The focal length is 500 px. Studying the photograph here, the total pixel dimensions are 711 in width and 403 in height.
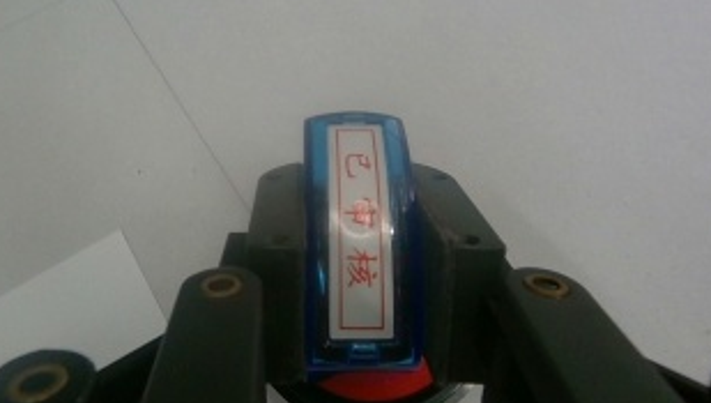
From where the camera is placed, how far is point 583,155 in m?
0.168

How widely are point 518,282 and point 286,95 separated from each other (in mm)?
117

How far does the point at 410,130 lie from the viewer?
0.168 m

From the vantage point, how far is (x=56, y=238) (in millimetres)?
147

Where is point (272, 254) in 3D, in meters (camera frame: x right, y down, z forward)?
(-0.012, 0.008, 0.073)

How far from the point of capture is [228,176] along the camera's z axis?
15.8cm

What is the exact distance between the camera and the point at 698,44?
0.187m

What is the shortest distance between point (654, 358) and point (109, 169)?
0.171 m

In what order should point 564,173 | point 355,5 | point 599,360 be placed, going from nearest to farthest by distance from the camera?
point 599,360 < point 564,173 < point 355,5

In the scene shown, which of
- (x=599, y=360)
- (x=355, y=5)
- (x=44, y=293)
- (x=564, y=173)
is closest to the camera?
(x=599, y=360)

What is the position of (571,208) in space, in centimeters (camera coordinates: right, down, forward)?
(6.6, 0.2, 16.1)

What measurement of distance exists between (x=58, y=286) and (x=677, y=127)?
0.666ft

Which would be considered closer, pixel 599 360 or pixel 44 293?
pixel 599 360

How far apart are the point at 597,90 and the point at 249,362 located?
0.538ft

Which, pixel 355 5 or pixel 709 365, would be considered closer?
pixel 709 365

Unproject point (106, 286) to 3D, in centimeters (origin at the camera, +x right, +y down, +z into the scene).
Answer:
(-7.4, 2.5, 14.3)

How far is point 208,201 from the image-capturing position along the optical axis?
0.506 ft

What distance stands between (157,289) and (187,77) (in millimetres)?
75

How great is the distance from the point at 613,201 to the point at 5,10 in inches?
8.91

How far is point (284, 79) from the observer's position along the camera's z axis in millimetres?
172

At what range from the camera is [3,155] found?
0.155 metres

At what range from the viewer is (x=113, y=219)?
15.0 cm
